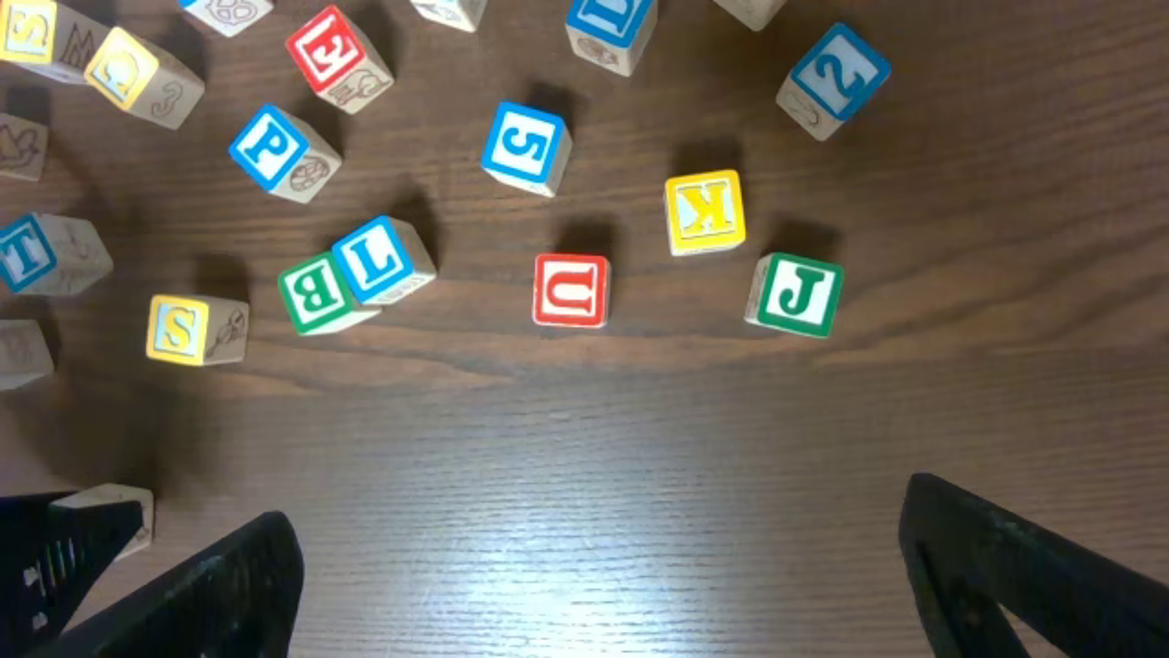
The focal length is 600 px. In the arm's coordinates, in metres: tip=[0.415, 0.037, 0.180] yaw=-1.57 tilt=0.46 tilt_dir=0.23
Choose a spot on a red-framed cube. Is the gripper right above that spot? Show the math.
Red-framed cube: at (570, 300)
Going straight down, the gripper lands at: (625, 409)
Gap right in the image ≈ -0.022 m
Gap up in the image ≈ 0.049 m
Image right, in the arm's axes = (cos(yaw), sin(yaw)) = (cos(-1.57), sin(-1.57)) = (0.001, -1.000)
Image up, in the arm's axes = (-sin(yaw), cos(yaw)) = (1.000, 0.001)
Move = gap right × image right + gap up × image up = -0.022 × (0.001, -1.000) + 0.049 × (1.000, 0.001) = (0.049, 0.022) m
Target = tip + move = (0.415, 0.037) + (0.049, 0.022) = (0.464, 0.059) m
Distance to move = √(0.049² + 0.022²) = 0.054 m
Lined up (within 0.02 m)? 0.054 ≥ 0.02, so no
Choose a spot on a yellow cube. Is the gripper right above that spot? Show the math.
Yellow cube: at (704, 194)
Going straight down, the gripper lands at: (625, 409)
Gap right in the image ≈ 0.034 m
Gap up in the image ≈ 0.092 m
Image right, in the arm's axes = (cos(yaw), sin(yaw)) = (cos(-1.57), sin(-1.57)) = (0.001, -1.000)
Image up, in the arm's axes = (-sin(yaw), cos(yaw)) = (1.000, 0.001)
Move = gap right × image right + gap up × image up = 0.034 × (0.001, -1.000) + 0.092 × (1.000, 0.001) = (0.092, -0.034) m
Target = tip + move = (0.415, 0.037) + (0.092, -0.034) = (0.507, 0.003) m
Distance to move = √(0.092² + (-0.034)²) = 0.098 m
Lined up (within 0.02 m)? 0.098 ≥ 0.02, so no
